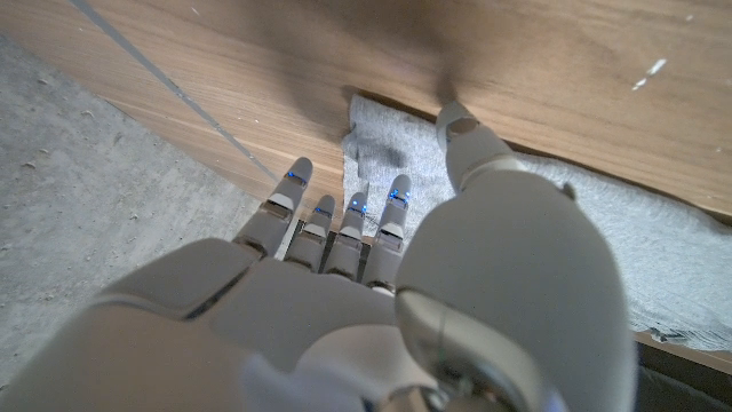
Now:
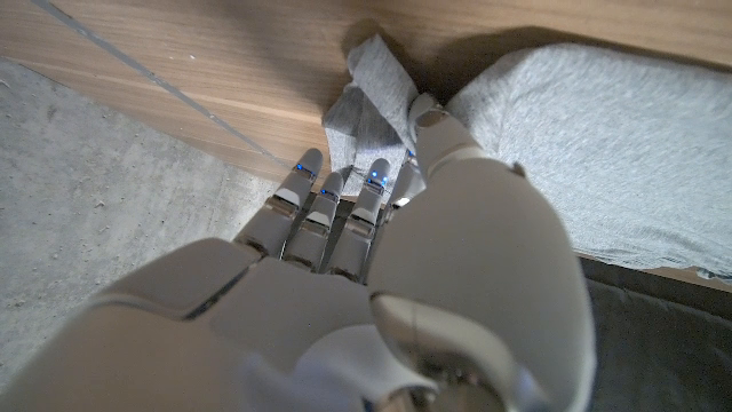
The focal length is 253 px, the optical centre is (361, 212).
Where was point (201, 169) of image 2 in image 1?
[223, 195]
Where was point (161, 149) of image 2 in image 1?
[193, 175]
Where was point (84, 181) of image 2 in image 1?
[126, 195]
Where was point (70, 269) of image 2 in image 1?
[96, 272]
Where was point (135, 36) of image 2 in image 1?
[218, 102]
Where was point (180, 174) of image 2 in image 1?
[204, 198]
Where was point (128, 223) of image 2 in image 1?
[152, 236]
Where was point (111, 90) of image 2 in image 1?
[171, 127]
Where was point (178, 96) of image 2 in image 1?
[228, 139]
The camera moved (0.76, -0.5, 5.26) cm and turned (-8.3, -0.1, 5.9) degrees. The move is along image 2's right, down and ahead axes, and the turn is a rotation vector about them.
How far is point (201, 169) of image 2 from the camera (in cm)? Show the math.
Match in image 1: (223, 195)
Lens distortion: small
Without the rotation = (223, 195) rotated by (8.3, 0.1, -5.9) degrees = (218, 172)
Shift in x = 218 - 201 = 17 px
Pixels from centre = 218 - 361 = -143 px
Depth = (focal length * move right - pixels from centre * move ahead) / shift = (253 * 0.76 - (-143) * 5.26) / 17 = (192.28 - (-752.18)) / 17 = 944.46 / 17 = 55.6 cm
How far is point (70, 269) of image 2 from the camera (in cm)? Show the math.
Match in image 1: (96, 272)
Lens distortion: small
Without the rotation = (96, 272) rotated by (8.3, 0.1, -5.9) degrees = (110, 260)
Shift in x = 110 - 70 = 40 px
Pixels from centre = 110 - 361 = -251 px
Depth = (focal length * move right - pixels from centre * move ahead) / shift = (253 * 0.76 - (-251) * 5.26) / 40 = (192.28 - (-1320.26)) / 40 = 1512.54 / 40 = 37.8 cm
